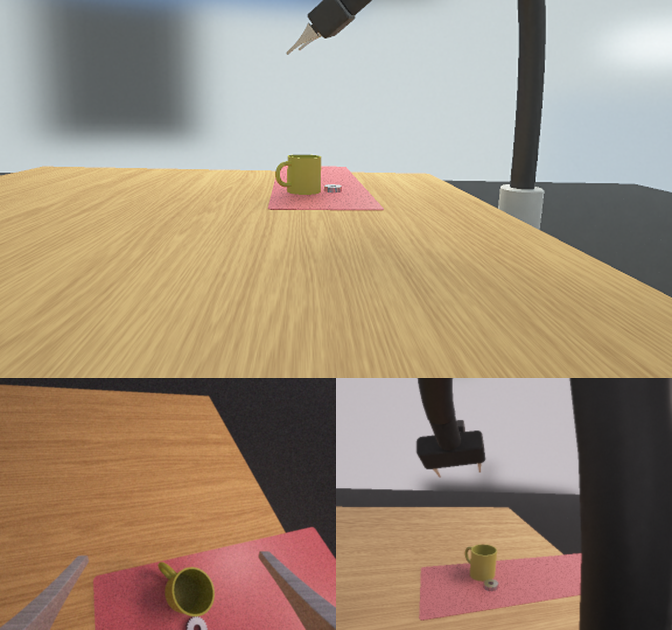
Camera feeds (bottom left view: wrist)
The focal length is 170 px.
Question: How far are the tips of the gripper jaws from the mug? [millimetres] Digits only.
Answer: 293

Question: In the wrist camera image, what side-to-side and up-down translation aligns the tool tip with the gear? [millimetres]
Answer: right 48, then down 256

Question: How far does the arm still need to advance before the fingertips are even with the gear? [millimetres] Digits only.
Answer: 135

